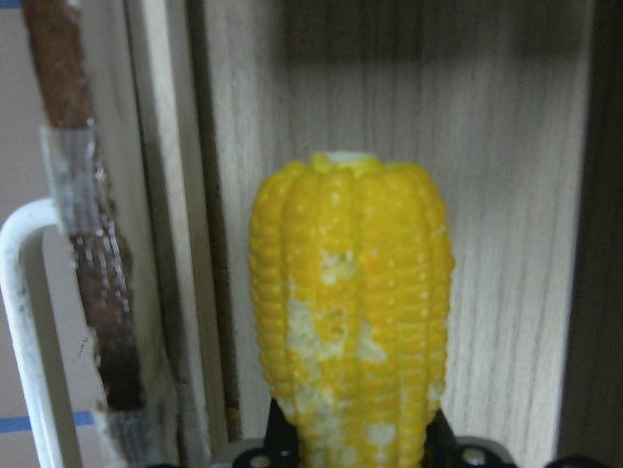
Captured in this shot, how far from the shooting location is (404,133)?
16.8 centimetres

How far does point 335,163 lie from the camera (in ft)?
0.39

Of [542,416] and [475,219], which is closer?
[475,219]

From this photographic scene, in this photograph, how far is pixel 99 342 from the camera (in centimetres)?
10.4

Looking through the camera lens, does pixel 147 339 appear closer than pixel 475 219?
Yes

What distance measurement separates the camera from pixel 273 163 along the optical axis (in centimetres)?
16.6

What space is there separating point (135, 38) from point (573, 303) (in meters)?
0.17

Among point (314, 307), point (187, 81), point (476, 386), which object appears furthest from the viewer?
point (476, 386)

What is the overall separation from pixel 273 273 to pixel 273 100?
0.07 meters

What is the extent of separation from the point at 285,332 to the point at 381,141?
3.10 inches

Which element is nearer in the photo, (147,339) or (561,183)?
(147,339)

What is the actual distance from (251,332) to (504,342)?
0.10 meters

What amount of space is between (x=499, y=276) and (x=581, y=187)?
0.137 feet

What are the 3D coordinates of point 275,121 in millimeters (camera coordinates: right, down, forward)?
(-11, -36, 163)

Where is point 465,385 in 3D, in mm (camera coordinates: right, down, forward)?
(59, 58, 198)

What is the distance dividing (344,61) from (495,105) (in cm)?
5.2

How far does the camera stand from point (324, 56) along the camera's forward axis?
0.16 metres

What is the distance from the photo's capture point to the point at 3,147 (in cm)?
26.6

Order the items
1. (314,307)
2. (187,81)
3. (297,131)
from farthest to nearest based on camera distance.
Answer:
(297,131)
(187,81)
(314,307)

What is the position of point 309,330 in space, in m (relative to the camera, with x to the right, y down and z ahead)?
(0.000, 0.021, 0.114)

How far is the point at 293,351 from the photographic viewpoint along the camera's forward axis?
11.7 centimetres

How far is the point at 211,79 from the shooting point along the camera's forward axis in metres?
0.16

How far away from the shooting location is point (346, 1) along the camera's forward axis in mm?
155
